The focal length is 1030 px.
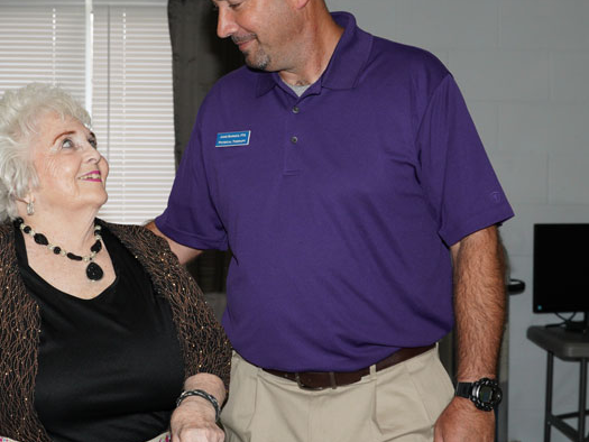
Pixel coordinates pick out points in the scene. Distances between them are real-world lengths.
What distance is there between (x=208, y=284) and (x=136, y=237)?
8.68 feet

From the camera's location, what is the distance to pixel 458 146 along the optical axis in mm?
1977

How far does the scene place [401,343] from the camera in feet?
6.57

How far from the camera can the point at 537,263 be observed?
4686 mm

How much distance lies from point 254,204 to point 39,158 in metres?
0.44

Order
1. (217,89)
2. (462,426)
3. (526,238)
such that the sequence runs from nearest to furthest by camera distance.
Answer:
(462,426) < (217,89) < (526,238)

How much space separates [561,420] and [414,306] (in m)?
3.09

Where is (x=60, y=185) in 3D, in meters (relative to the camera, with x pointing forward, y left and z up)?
(2.01, 0.46, 0.07)

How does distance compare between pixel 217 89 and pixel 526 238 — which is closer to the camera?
pixel 217 89

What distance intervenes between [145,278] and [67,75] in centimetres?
309

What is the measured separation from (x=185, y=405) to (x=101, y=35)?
11.0 ft

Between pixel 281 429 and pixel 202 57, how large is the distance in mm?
3023

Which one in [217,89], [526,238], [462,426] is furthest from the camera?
[526,238]

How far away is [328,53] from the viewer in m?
2.11

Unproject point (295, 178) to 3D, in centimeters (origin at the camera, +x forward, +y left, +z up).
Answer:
(201, 0, 8)

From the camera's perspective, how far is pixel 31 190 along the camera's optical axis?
6.64 feet

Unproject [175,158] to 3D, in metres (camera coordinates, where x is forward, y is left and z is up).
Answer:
(4.90, 0.57, 0.30)

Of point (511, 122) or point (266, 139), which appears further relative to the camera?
point (511, 122)

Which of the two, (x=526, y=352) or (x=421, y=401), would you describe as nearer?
(x=421, y=401)

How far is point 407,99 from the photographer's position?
201cm

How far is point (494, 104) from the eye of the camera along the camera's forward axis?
5013 mm

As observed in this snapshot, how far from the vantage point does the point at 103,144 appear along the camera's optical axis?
4922 mm

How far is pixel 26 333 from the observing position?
1.85m
